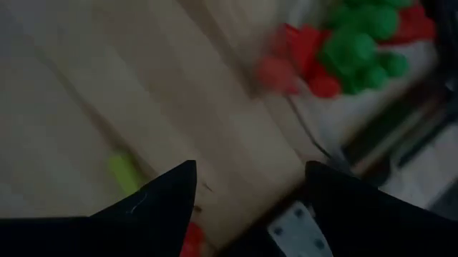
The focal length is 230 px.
- Am I, at my fingertips, closer than 300mm to the green blocks at <358, 50>? Yes or no?
- yes
